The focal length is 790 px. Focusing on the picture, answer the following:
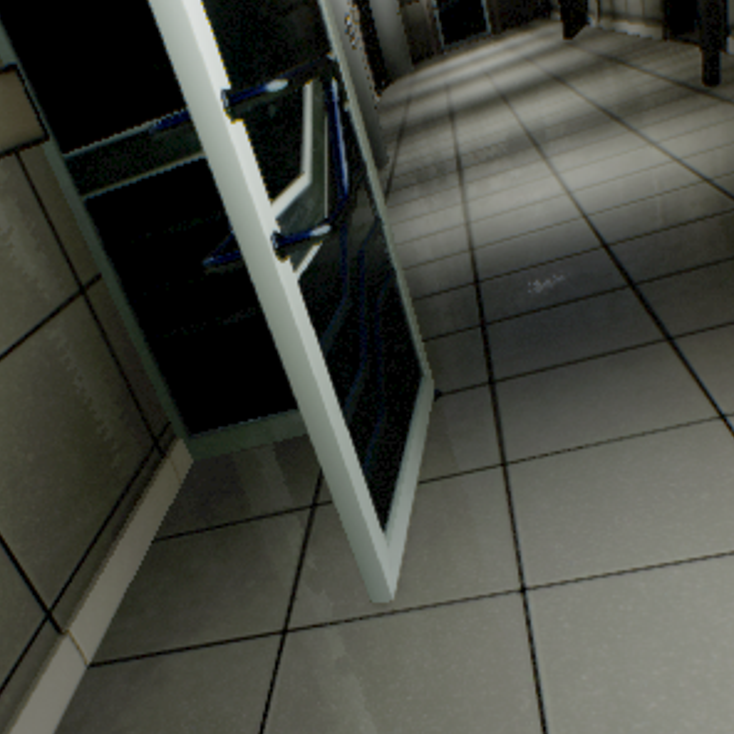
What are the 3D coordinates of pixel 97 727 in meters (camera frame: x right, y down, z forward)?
(-0.55, 0.73, 1.48)

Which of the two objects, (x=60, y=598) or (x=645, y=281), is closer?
(x=60, y=598)

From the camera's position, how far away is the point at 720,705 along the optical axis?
1.15m

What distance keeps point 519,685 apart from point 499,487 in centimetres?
65

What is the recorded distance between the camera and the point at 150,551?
209cm

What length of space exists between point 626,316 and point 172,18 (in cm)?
179

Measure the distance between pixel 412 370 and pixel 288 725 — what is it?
1.19 metres

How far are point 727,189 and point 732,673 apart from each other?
267 centimetres

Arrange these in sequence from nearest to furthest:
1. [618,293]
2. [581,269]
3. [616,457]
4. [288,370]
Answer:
[288,370] < [616,457] < [618,293] < [581,269]

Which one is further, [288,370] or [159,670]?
[159,670]

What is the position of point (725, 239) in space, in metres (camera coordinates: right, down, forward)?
(1.23, -0.40, 2.95)

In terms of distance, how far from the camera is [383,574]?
5.10 ft

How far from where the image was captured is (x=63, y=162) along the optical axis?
88.3 inches

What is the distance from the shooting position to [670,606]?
1371mm

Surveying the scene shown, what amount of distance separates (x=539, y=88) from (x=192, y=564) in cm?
707

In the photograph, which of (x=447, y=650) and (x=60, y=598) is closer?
(x=447, y=650)

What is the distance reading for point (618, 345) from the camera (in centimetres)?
242

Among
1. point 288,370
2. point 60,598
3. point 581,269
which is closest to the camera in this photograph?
point 288,370

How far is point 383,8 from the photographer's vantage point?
1423cm

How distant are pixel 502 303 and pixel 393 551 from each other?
1582mm

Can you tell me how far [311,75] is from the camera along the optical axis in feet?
4.55

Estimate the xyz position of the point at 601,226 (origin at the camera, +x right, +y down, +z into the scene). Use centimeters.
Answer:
(96, -54, 353)

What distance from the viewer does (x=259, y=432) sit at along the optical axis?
251 centimetres
